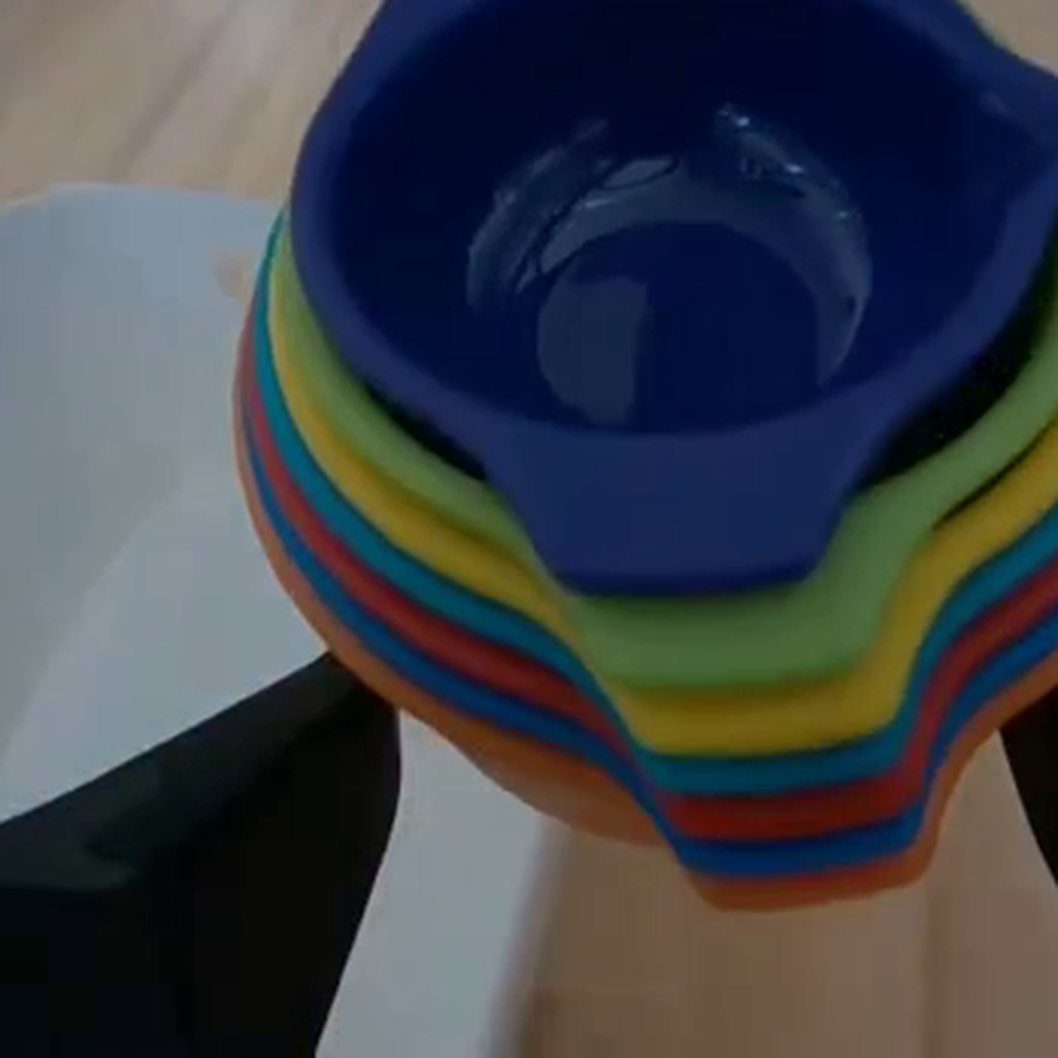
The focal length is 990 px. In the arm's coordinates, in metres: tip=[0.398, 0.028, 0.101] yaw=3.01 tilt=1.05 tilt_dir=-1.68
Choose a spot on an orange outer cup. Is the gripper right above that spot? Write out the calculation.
Orange outer cup: pixel (529, 771)
Spot straight below the gripper: (712, 954)
Offset right in the picture ≈ -0.018 m
Offset up in the picture ≈ -0.023 m, after correcting for the viewing angle (in raw pixels, the point is above the landing spot)
Picture right, in the arm's axes = (cos(yaw), sin(yaw)) = (cos(3.01), sin(3.01)) = (-0.991, 0.131)
Picture up, in the arm's axes = (-sin(yaw), cos(yaw)) = (-0.131, -0.991)
Move = offset right × picture right + offset up × picture up = -0.018 × (-0.991, 0.131) + (-0.023) × (-0.131, -0.991) = (0.021, 0.020) m
New position = tip + move = (0.398, 0.028) + (0.021, 0.020) = (0.419, 0.048) m
Distance to move = √(0.021² + 0.020²) = 0.029 m
Lined up (within 0.02 m)? 0.029 ≥ 0.02, so no
